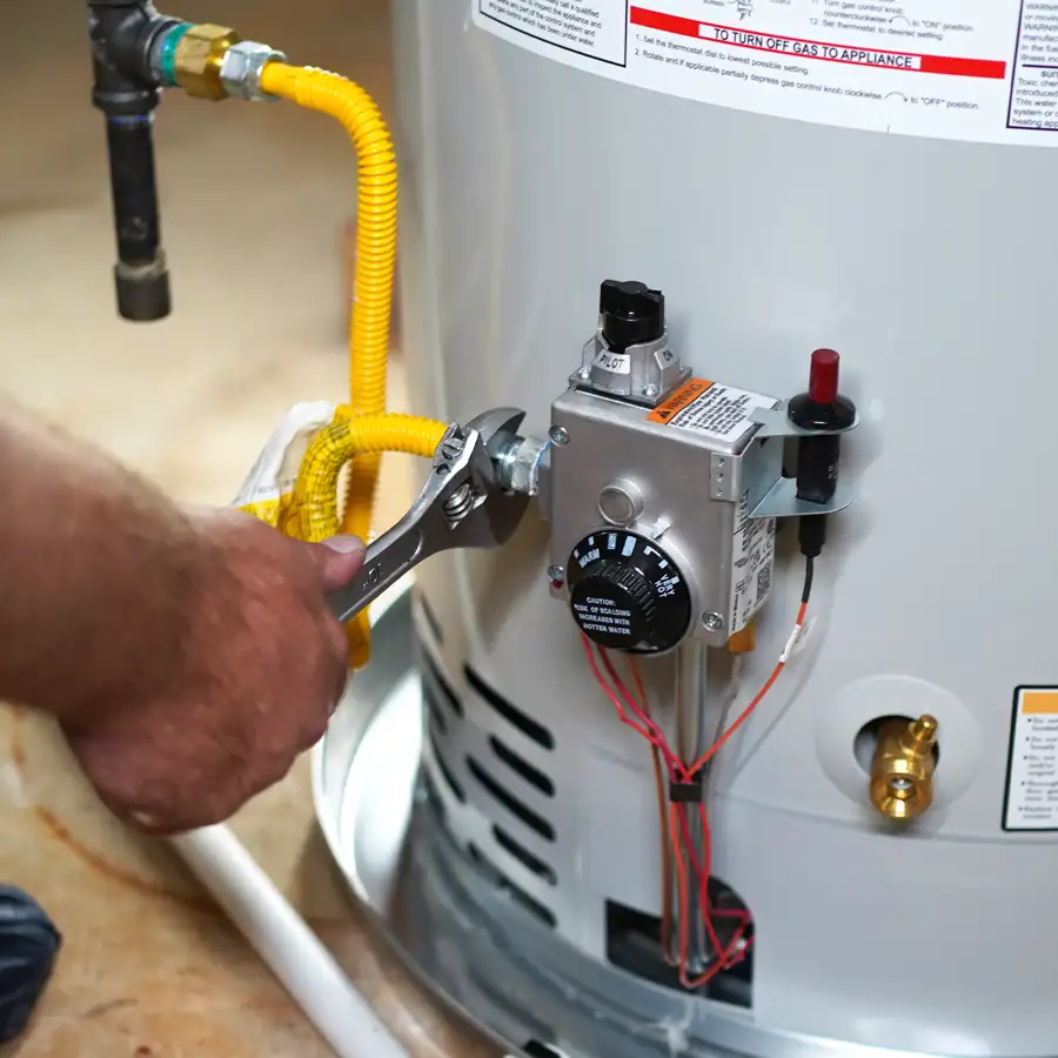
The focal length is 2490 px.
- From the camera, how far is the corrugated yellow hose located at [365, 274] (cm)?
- 112.3 cm.
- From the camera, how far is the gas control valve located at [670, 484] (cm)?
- 98.7 cm.
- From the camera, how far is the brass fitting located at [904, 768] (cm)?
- 105.5 cm.
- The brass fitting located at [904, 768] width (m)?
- 0.026 m.
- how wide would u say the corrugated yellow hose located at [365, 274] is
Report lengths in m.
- 0.017 m.
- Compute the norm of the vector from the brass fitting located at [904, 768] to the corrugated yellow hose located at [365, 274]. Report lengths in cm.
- 32.5 cm.
